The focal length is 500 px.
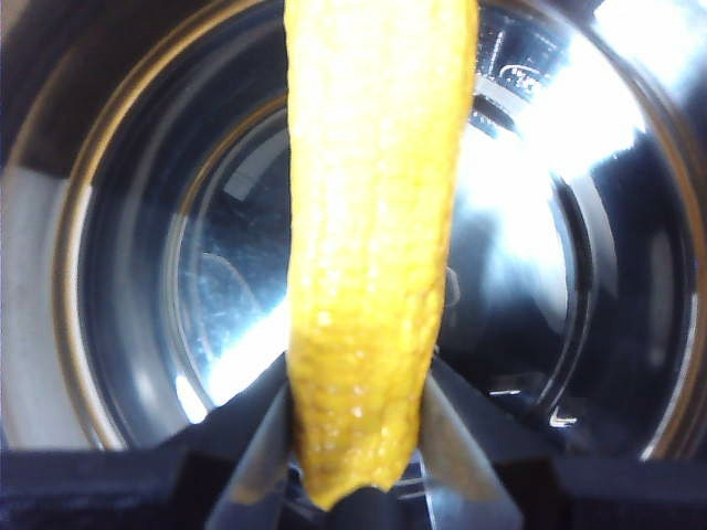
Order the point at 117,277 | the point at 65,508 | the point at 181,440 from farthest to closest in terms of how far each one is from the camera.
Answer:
the point at 117,277, the point at 181,440, the point at 65,508

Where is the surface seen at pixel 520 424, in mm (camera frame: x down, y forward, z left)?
(34, 104, -33)

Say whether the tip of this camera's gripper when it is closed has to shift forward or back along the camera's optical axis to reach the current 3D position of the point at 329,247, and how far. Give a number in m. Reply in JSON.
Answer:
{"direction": "back", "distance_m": 0.022}

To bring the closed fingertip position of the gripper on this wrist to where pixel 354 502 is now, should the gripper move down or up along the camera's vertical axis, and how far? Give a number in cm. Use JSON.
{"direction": "down", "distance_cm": 2.2}

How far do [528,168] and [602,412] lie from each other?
79 millimetres

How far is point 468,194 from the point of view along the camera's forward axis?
0.17 metres

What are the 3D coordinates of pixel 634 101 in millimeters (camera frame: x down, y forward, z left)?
(-43, 131, -71)

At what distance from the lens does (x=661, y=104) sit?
0.417 feet

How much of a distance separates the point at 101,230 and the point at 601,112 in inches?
5.99

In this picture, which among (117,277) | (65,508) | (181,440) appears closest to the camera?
(65,508)

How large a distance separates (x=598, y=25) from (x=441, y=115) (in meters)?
0.06

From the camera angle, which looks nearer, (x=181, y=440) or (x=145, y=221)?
(x=181, y=440)

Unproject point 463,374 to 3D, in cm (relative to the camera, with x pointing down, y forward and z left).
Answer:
(3.8, 16.9, -3.4)

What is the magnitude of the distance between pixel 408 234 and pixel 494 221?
77mm

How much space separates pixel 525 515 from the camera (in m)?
0.07

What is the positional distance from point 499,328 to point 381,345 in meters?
0.07

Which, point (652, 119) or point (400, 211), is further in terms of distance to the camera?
point (652, 119)

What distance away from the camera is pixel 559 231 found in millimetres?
164

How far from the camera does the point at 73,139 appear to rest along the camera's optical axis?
5.48 inches

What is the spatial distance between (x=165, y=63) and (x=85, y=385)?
0.10 metres

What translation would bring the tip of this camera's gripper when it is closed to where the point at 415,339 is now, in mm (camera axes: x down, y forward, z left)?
(-13, -15, -11)

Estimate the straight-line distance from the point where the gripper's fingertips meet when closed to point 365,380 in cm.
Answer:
1.5

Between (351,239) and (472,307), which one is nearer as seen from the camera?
(351,239)

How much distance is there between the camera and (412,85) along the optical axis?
0.308 feet

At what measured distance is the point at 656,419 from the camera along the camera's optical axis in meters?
0.14

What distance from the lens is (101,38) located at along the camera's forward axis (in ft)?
0.42

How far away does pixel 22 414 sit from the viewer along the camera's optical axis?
5.03 inches
